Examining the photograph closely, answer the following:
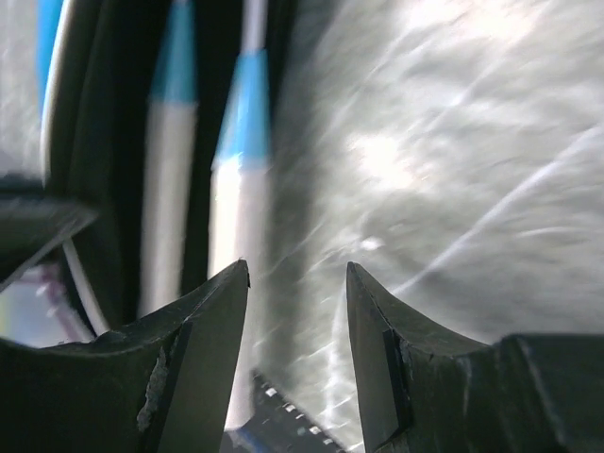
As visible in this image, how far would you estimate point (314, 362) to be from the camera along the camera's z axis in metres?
0.224

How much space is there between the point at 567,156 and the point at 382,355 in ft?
0.338

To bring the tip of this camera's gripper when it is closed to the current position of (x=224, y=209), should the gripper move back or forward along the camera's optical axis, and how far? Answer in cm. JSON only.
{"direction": "forward", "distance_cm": 2.3}

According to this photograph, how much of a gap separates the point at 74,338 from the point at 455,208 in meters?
0.478

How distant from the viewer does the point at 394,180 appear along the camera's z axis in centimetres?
16.6

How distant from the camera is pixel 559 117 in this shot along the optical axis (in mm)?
125

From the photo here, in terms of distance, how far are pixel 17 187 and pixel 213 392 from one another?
125mm

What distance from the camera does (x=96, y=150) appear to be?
149 mm

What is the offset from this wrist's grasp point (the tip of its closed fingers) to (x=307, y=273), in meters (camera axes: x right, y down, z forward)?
(0.004, 0.009, 0.060)

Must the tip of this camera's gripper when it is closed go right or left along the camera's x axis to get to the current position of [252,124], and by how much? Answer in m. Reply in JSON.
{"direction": "left", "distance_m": 0.019}

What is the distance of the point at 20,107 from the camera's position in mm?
390

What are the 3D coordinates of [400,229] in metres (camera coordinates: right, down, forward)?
(0.042, 0.002, 0.170)

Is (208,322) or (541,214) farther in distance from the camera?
(541,214)

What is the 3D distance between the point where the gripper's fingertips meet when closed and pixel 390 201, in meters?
0.055

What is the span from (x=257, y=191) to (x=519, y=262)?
11.5cm

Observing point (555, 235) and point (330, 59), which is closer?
point (555, 235)

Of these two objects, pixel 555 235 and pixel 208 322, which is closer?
pixel 208 322

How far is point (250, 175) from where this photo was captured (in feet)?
0.551

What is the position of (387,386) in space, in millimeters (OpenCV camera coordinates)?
(15, 31, 70)

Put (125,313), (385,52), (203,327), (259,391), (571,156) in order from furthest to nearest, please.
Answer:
(259,391)
(125,313)
(385,52)
(571,156)
(203,327)

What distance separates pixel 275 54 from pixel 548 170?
12.8 centimetres

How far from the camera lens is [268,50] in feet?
0.562

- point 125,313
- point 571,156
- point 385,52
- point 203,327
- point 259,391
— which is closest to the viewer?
point 203,327

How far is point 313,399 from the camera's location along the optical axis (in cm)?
23.2

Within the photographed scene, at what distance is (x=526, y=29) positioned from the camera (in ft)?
0.409

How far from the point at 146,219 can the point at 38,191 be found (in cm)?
4.6

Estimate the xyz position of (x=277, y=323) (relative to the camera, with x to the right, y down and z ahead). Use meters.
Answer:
(-0.020, 0.062, 0.234)
